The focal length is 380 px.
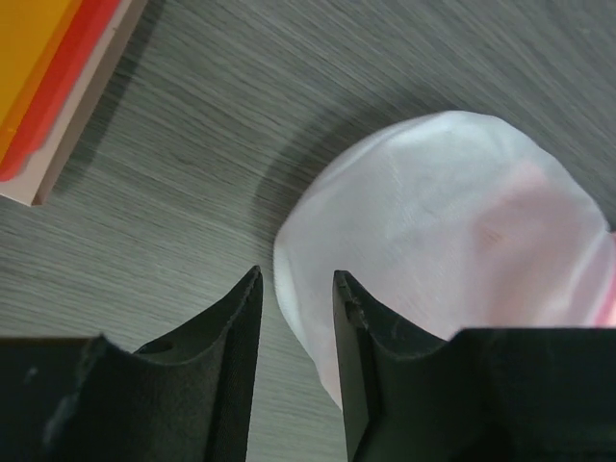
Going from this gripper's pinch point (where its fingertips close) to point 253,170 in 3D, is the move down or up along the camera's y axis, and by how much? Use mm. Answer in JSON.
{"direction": "up", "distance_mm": 51}

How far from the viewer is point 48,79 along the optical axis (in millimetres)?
129

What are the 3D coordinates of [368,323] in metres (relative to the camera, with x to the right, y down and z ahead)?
(0.014, 0.022, 0.090)

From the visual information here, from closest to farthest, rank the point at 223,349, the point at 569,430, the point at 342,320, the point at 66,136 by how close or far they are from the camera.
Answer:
the point at 569,430, the point at 223,349, the point at 342,320, the point at 66,136

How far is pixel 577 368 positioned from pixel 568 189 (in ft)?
0.745

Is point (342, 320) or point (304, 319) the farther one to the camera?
point (304, 319)

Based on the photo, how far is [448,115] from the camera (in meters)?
0.199

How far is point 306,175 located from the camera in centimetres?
21.2

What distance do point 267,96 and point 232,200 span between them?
57mm

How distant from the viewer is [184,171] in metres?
0.192

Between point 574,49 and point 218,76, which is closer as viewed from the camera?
point 218,76

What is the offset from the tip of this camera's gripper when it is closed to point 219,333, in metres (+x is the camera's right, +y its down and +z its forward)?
(-0.017, 0.004, -0.065)

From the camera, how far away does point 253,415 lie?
255 millimetres

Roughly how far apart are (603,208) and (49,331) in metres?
0.385

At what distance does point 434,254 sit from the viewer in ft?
0.712

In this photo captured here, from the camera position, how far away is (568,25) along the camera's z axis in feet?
0.763

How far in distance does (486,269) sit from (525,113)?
0.355 feet

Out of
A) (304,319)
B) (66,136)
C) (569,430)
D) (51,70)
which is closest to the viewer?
(569,430)

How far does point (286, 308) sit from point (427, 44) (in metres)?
0.167

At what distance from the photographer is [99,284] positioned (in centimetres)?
19.6

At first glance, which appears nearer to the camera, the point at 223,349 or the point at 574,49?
the point at 223,349

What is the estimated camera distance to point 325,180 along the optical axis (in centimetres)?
20.0

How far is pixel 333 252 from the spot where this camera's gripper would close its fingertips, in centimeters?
5.9

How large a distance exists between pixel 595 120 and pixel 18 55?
12.95 inches

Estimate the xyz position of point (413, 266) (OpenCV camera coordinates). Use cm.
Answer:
(6.0, 1.9, 21.5)

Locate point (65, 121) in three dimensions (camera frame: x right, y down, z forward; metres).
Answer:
(-0.093, -0.043, 0.143)

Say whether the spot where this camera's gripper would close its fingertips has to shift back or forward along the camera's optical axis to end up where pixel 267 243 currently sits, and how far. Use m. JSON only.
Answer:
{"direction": "forward", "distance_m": 0.068}
